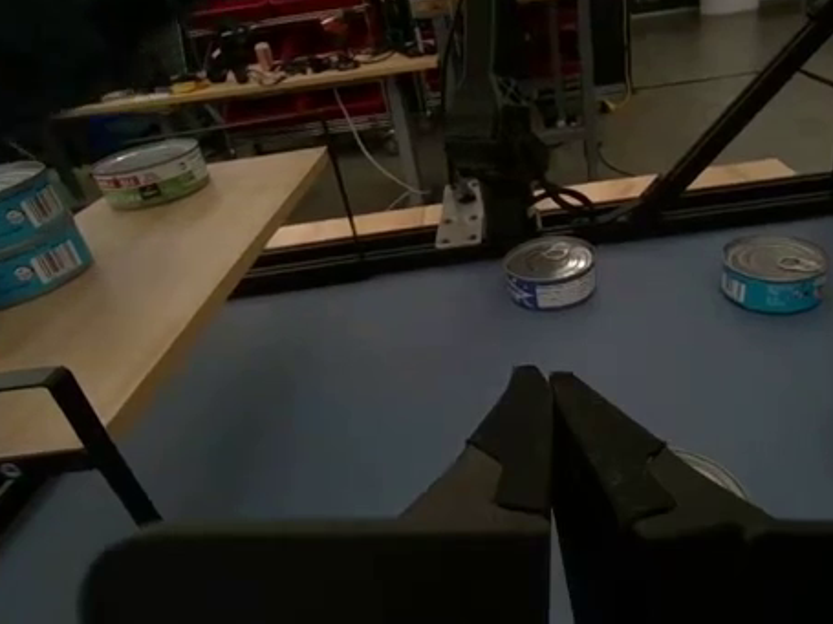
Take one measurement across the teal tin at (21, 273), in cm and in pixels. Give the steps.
True size ≈ 3.1 cm
Edges: (11, 247), (31, 297)
Apparent size = √((31 − 11)² + (297 − 247)²) = 54 px
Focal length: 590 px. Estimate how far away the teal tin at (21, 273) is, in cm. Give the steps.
Depth = focal length × true size ÷ apparent size = 590 × 3.1 ÷ 54 = 33.9 cm
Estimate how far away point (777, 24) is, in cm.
487.7
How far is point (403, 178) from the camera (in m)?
3.21
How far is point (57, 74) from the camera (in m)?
0.29
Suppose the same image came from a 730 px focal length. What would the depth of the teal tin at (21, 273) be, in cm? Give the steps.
Depth = focal length × true size ÷ apparent size = 730 × 3.1 ÷ 54 = 41.9 cm
